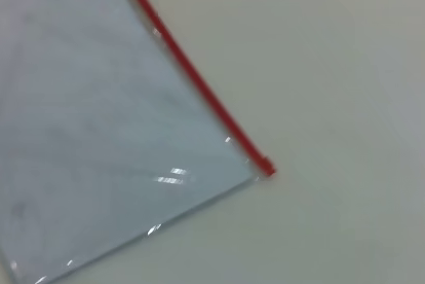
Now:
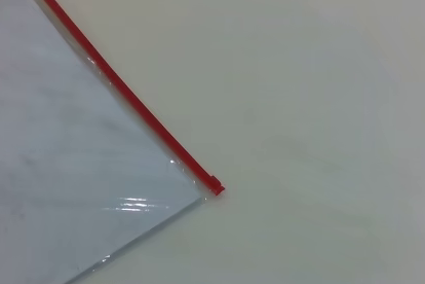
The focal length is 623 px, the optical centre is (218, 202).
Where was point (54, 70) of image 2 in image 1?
[120, 40]
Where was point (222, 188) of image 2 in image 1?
[274, 170]
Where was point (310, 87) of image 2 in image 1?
[372, 79]
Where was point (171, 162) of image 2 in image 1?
[226, 139]
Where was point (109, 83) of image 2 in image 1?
[172, 58]
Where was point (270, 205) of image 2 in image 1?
[322, 192]
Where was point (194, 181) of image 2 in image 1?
[248, 161]
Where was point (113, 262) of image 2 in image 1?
[163, 232]
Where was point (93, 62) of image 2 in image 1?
[159, 35]
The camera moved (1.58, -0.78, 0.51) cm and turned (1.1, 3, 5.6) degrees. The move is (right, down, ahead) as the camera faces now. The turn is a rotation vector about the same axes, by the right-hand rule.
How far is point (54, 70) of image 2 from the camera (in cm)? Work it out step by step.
Match in image 1: (120, 40)
Lens distortion: small
Corrected for the turn = (120, 40) rotated by (-1.1, -3, -5.6) degrees = (72, 63)
Parallax in x = 72 - 54 = 18 px
Pixels from centre = 72 - 218 = -146 px
Depth = (focal length * move right - pixels from centre * move ahead) / parallax = (623 * 1.58 - (-146) * 0.51) / 18 = (984.34 - (-74.46)) / 18 = 1058.8 / 18 = 58.8 cm
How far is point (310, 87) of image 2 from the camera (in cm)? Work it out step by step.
Match in image 1: (372, 79)
Lens distortion: small
Corrected for the turn = (372, 79) rotated by (-1.1, -3, -5.6) degrees = (325, 80)
Parallax in x = 325 - 310 = 15 px
Pixels from centre = 325 - 218 = 107 px
Depth = (focal length * move right - pixels from centre * move ahead) / parallax = (623 * 1.58 - 107 * 0.51) / 15 = (984.34 - 54.57) / 15 = 929.77 / 15 = 62.0 cm
